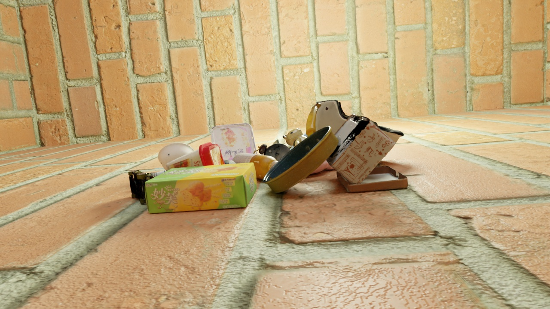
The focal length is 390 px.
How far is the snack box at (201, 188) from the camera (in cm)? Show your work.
Edges: (144, 191), (257, 184)
True size: about 24.7 cm
Size in the image = sqrt((257 - 144)^2 + (191 - 184)^2) = 113 px
Distance = focal length * true size / size in the image = 390 * 24.7 / 113 = 85.2 cm
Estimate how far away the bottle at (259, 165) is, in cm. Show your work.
Edges: (235, 154), (264, 175)
True size: about 9.7 cm
Size in the image = sqrt((264 - 235)^2 + (175 - 154)^2) = 36 px
Distance = focal length * true size / size in the image = 390 * 9.7 / 36 = 105.1 cm
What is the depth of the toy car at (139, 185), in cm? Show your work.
Edges: (141, 170), (141, 204)
True size: about 8.1 cm
Size in the image = 204 - 170 = 34 px
Distance = focal length * true size / size in the image = 390 * 8.1 / 34 = 92.9 cm
